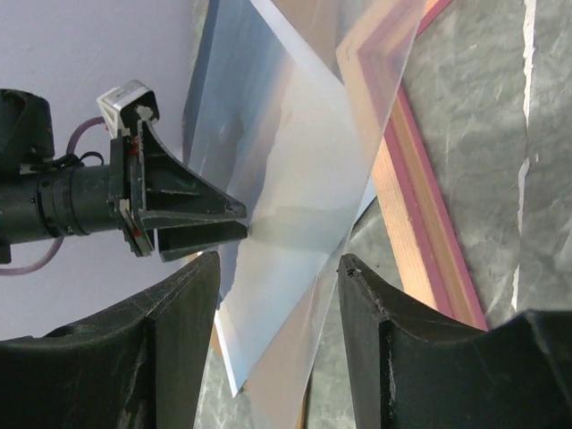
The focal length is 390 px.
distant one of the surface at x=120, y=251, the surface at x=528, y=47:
surface at x=120, y=251
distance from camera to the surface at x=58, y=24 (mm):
517
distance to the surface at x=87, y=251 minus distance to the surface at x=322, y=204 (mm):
292
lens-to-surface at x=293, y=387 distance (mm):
282
